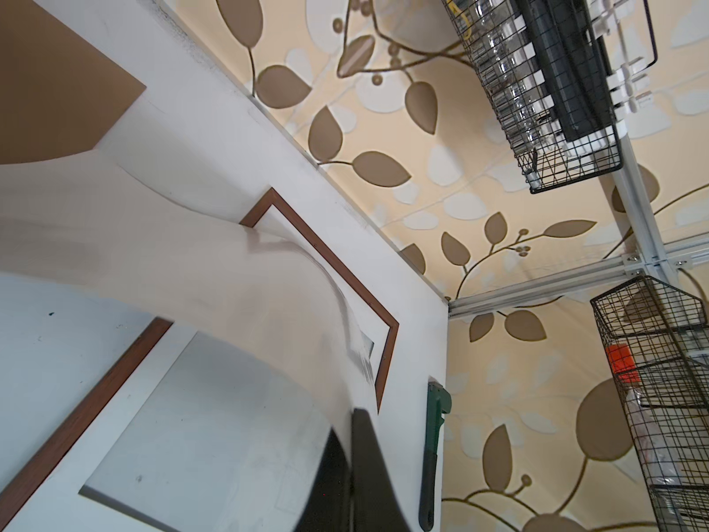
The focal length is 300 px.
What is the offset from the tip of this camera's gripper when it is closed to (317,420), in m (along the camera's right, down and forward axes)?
(-0.049, 0.151, 0.318)

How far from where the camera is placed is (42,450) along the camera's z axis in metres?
0.232

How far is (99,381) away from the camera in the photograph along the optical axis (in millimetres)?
267

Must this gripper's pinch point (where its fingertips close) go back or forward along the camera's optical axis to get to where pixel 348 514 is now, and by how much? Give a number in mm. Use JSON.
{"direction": "back", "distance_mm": 28}

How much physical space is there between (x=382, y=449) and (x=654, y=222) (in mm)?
572

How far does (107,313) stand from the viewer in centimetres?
28.3

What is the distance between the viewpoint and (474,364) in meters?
0.728

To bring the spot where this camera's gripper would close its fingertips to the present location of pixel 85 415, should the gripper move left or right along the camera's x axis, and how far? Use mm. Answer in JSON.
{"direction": "left", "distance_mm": 229}

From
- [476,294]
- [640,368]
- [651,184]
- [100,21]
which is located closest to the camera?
[100,21]

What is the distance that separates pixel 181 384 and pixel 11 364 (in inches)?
4.98

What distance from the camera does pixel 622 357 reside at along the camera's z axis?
430mm

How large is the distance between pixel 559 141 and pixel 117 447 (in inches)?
20.10

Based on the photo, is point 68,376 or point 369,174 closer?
point 68,376

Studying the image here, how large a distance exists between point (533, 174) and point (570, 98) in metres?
0.080

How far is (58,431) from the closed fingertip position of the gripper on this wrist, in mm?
290

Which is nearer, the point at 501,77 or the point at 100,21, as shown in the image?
the point at 501,77

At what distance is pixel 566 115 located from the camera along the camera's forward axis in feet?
0.977

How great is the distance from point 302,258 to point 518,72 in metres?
0.339

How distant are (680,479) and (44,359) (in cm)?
65.6

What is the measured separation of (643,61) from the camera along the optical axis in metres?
0.259

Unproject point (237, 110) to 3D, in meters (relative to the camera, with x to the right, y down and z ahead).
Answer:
(-0.188, -0.234, 0.470)

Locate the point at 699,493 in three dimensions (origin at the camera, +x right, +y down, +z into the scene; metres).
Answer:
(0.374, 0.232, 0.332)

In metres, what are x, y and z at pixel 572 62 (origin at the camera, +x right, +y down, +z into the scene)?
(0.199, -0.174, 0.270)

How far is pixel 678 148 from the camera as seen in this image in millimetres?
444

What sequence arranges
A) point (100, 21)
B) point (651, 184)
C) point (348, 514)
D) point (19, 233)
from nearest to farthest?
1. point (348, 514)
2. point (19, 233)
3. point (100, 21)
4. point (651, 184)

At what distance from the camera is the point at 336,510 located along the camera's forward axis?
0.204ft

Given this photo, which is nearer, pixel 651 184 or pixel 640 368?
pixel 640 368
